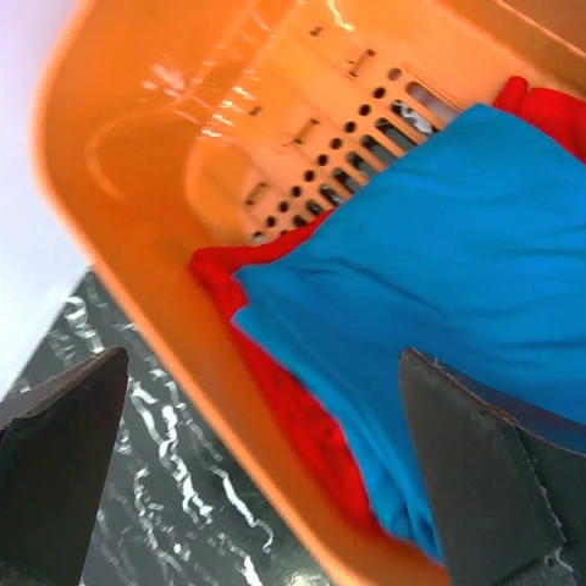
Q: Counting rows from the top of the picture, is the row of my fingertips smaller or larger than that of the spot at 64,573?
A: smaller
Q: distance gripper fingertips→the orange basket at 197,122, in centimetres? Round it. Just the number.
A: 30
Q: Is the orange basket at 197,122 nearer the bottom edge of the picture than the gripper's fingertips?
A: no
